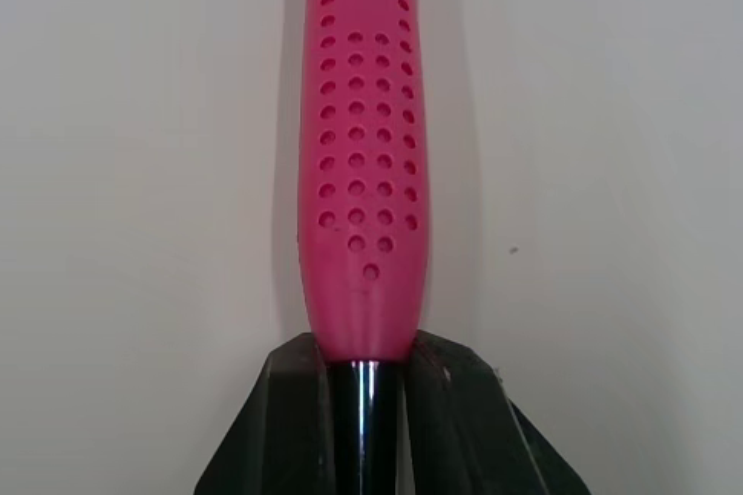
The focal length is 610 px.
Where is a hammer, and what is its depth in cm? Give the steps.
Position in the image: (362, 154)
Edges: (305, 292), (422, 292)
Span in the image = 422 - 305 = 117 px
Real span: about 1.8 cm
Distance from the camera = focal length * real span / span in the image = 610 * 1.8 / 117 = 9.4 cm
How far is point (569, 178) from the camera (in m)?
0.10
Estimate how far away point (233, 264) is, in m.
0.10
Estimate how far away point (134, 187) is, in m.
0.10
